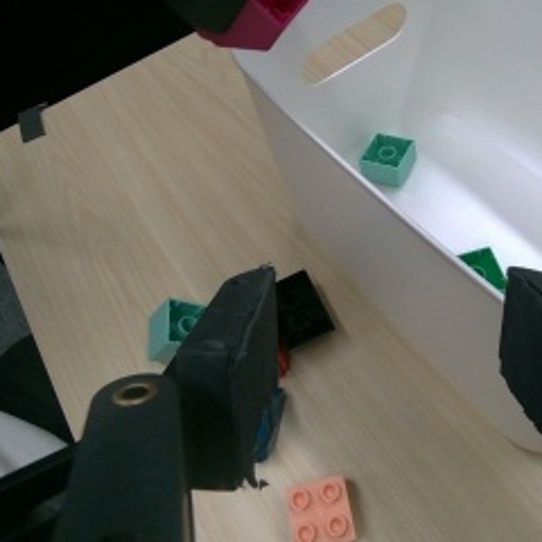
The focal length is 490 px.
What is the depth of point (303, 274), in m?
0.318
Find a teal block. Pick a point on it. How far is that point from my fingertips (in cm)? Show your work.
Where the fingertips would meet: at (385, 299), depth: about 11.2 cm
Teal block: at (389, 156), depth: about 36.8 cm
Forward = object depth - fingertip depth = 36.8 - 11.2 = 25.6 cm
Right of the fingertips: about 2.3 cm
Down from the fingertips: about -9.2 cm
Total distance = sqrt(forward^2 + right^2 + down^2) = sqrt(25.6^2 + 2.3^2 + (-9.2)^2) = 27.3 cm
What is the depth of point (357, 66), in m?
0.325
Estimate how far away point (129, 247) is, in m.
0.372
